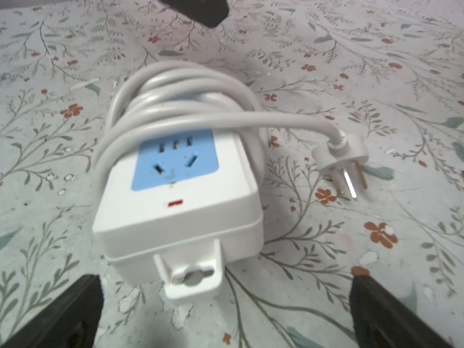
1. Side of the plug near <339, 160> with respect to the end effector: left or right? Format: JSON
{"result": "right"}
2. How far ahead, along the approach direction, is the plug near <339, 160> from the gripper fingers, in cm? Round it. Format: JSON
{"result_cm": 8}
